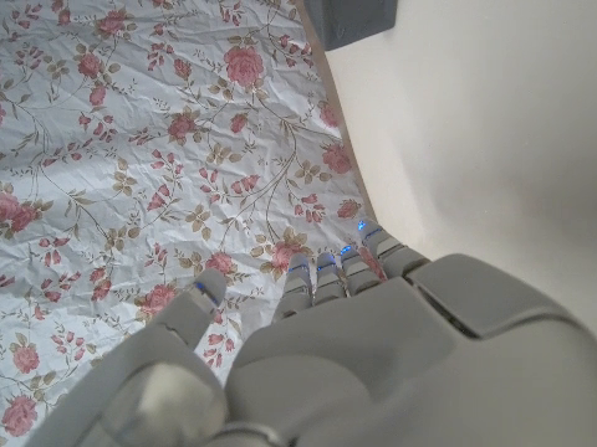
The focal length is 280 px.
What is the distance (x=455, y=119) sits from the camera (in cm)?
15.9

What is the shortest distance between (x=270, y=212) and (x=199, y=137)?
0.208 metres

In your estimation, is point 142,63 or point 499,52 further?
point 142,63

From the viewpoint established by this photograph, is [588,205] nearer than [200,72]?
Yes

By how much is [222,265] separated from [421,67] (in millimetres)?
441

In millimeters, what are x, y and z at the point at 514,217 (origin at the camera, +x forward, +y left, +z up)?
(135, -111, 3)

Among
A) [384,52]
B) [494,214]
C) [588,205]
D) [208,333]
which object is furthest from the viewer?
[208,333]

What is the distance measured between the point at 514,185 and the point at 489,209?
25 mm

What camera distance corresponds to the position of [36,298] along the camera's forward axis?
1.751ft

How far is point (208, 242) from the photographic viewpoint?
0.538 meters

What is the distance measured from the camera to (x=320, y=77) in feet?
1.896

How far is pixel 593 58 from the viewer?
0.082 meters

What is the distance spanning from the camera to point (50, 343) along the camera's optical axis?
53.1 cm

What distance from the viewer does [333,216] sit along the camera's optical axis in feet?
1.749

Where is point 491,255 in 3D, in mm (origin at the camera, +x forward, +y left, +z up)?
(162, -119, -18)

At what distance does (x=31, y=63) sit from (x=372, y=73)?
0.758 meters

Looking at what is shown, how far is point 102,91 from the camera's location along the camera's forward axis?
620 mm

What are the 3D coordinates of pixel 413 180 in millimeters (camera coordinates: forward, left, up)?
(240, -102, 35)

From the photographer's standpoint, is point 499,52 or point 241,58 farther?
point 241,58

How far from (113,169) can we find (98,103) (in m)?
0.148

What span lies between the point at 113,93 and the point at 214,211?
33.0cm

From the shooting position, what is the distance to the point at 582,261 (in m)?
0.105

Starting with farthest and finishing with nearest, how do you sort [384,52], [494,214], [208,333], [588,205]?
1. [208,333]
2. [384,52]
3. [494,214]
4. [588,205]
